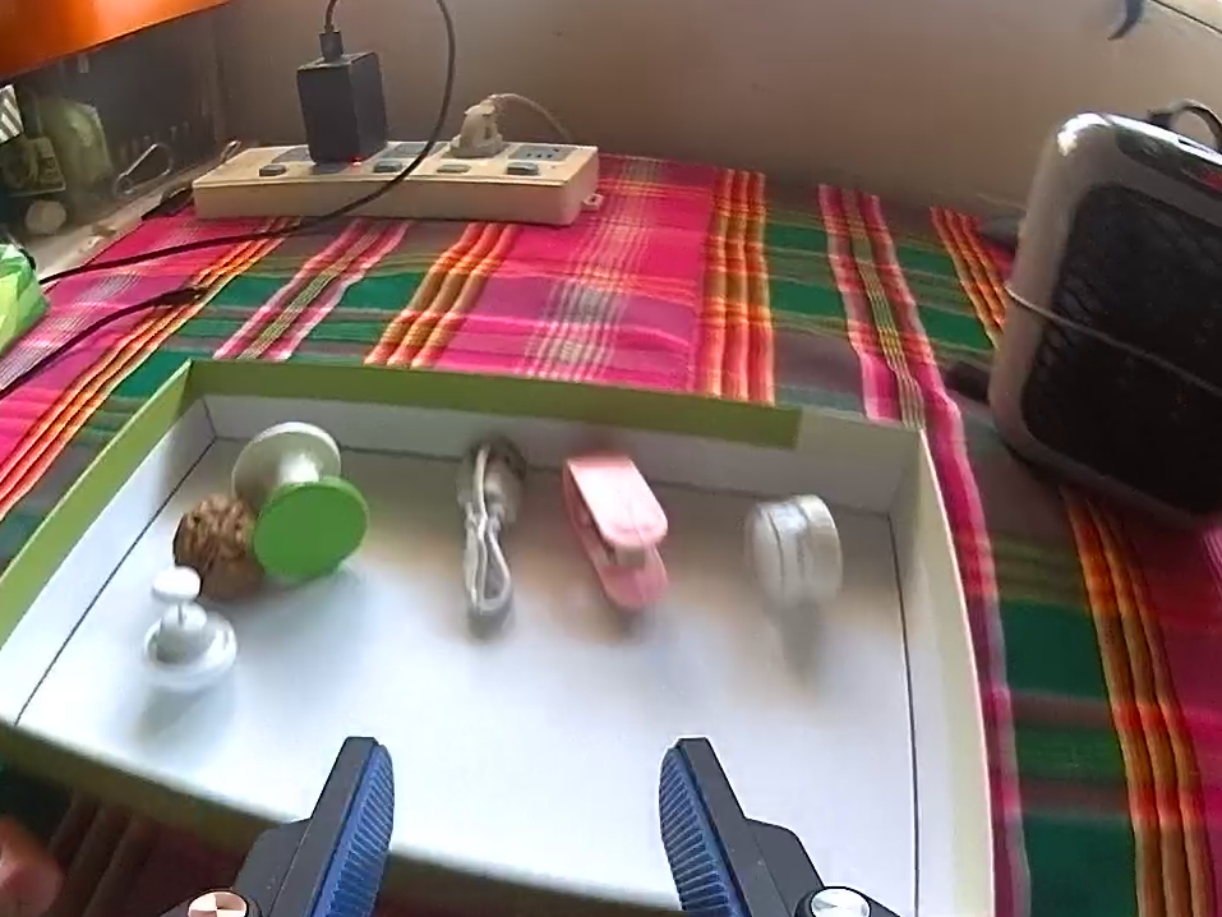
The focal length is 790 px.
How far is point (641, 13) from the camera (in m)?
0.437
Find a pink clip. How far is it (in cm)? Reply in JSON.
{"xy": [621, 526], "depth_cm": 19.7}
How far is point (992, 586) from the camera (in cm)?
21.0
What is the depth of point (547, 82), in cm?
49.2
